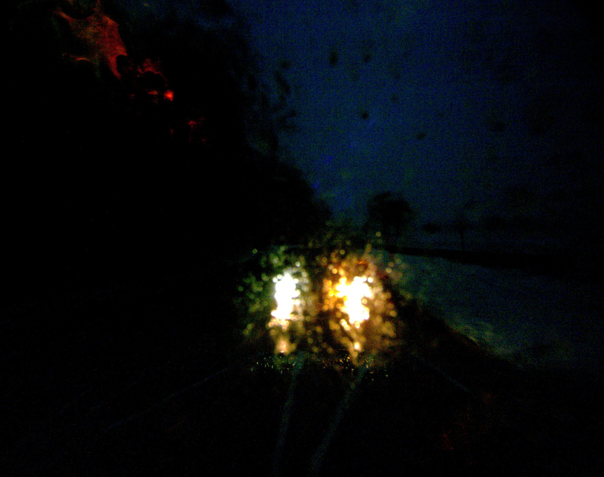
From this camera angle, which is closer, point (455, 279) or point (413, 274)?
point (455, 279)

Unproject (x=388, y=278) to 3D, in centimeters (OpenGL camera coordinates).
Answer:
(297, -139, -746)

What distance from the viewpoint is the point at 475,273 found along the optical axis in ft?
23.8

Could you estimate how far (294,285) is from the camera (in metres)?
3.98

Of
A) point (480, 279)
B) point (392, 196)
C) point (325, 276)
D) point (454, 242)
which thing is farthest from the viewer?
point (392, 196)

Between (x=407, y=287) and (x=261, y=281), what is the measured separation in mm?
5261

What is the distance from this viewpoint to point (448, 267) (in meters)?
8.79

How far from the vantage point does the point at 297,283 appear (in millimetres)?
3903

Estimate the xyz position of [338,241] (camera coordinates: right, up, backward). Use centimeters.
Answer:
(705, -67, -4177)

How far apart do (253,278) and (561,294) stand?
894 centimetres

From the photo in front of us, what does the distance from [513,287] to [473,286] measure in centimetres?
82

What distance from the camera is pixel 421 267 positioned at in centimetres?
927

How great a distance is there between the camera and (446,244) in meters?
23.8

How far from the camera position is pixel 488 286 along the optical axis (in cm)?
559

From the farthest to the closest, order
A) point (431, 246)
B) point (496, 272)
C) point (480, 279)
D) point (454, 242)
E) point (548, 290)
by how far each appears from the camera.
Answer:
point (431, 246)
point (454, 242)
point (496, 272)
point (480, 279)
point (548, 290)

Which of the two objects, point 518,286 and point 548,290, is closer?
point 548,290

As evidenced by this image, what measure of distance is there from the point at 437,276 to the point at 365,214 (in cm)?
4734

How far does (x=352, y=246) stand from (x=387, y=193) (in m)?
26.8

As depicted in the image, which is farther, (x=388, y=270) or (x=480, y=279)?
(x=388, y=270)

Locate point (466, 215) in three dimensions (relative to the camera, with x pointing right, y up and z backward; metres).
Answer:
(6.41, 0.91, -8.48)

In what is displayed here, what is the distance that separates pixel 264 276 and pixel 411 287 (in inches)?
235

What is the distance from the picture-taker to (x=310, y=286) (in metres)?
3.84

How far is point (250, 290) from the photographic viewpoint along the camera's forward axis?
7.32 meters
